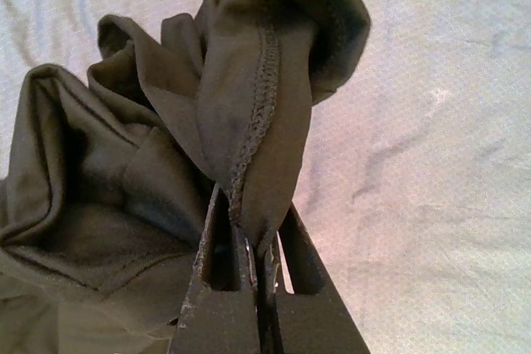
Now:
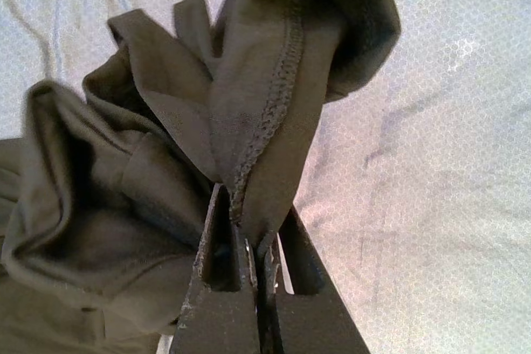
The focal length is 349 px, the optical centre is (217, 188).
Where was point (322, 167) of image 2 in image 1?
[313, 204]
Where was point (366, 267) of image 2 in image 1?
[353, 295]
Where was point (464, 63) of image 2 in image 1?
[439, 109]
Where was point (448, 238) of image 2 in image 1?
[427, 267]
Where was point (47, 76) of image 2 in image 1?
hidden
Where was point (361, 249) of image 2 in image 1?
[349, 279]
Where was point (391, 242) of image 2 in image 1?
[375, 272]
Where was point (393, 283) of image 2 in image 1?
[378, 310]
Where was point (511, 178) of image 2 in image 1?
[481, 212]
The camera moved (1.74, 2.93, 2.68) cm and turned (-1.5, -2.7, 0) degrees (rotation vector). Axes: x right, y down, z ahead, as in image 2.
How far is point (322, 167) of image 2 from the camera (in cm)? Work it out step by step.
In image 1: (313, 204)
Lens distortion: small
Corrected for the turn = (313, 204) rotated by (1.5, 2.7, 0) degrees = (331, 195)
Shift in y = 195 - 167 = 28 px
Pixels from centre = 195 - 188 = 7 px
Depth = (focal length · move down - pixels from centre · move ahead) / shift = (349 · 2.93 - 7 · 2.68) / 28 = (1022.57 - 18.76) / 28 = 1003.81 / 28 = 35.9 cm
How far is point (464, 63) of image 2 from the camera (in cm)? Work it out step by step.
In image 1: (439, 109)
Lens distortion: small
Corrected for the turn = (439, 109) rotated by (1.5, 2.7, 0) degrees = (464, 97)
Shift in y = 97 - 63 = 34 px
Pixels from centre = 97 - 188 = -91 px
Depth = (focal length · move down - pixels from centre · move ahead) / shift = (349 · 2.93 - (-91) · 2.68) / 34 = (1022.57 - (-243.88)) / 34 = 1266.45 / 34 = 37.2 cm
